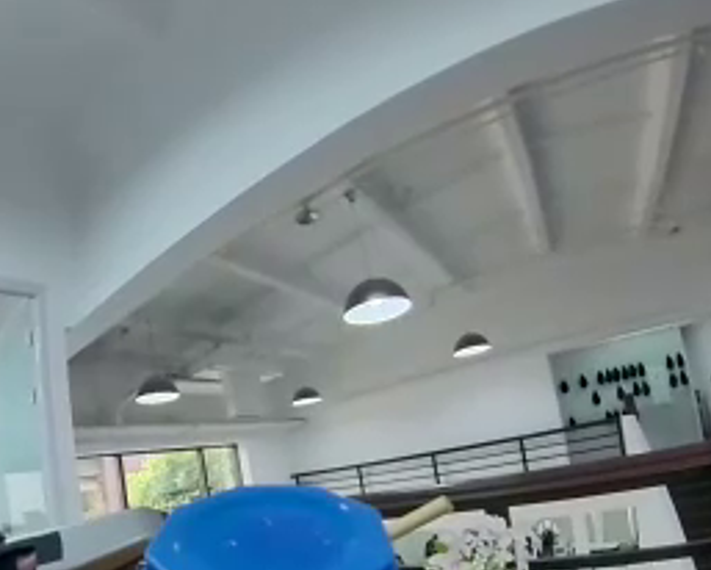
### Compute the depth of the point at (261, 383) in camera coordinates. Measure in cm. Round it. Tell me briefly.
The depth of the point at (261, 383) is 551 cm.

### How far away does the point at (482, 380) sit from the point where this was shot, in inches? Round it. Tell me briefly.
The point at (482, 380) is at a depth of 258 in.

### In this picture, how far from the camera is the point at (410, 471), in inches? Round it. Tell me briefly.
Relative to the camera, the point at (410, 471) sits at a depth of 252 in.

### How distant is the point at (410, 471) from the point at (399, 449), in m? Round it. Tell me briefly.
Between the point at (399, 449) and the point at (410, 471), the distance is 0.42 m.

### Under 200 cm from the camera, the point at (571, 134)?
No.

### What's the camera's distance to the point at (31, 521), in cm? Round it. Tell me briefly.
The point at (31, 521) is at a depth of 151 cm.

